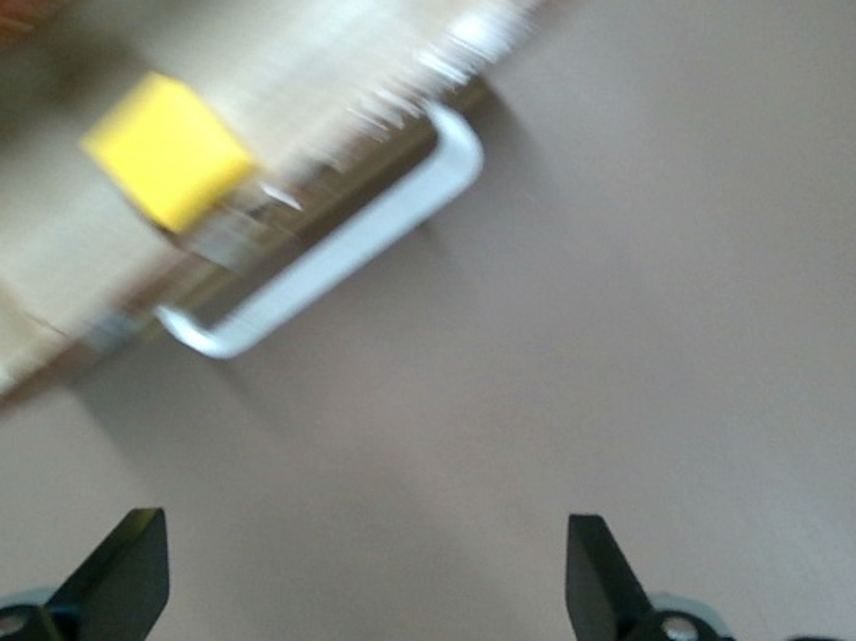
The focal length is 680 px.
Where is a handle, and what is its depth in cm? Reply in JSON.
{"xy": [446, 173], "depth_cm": 31.2}
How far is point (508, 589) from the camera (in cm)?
46.7
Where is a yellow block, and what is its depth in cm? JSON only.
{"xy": [161, 143], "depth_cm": 30.4}
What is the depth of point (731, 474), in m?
0.464
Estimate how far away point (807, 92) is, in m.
0.459
